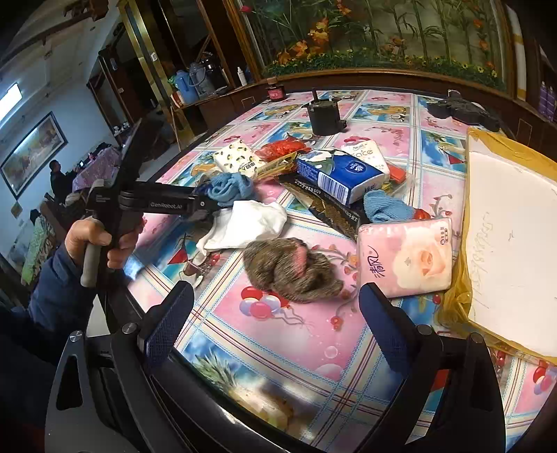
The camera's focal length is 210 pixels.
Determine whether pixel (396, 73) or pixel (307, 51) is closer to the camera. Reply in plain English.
Pixel (396, 73) is in front.
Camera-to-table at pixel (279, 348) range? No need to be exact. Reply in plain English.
It's roughly 0.15m from the lens.
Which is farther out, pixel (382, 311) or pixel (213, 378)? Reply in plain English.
The more distant is pixel (213, 378).
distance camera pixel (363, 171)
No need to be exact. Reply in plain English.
It's about 0.18m away.
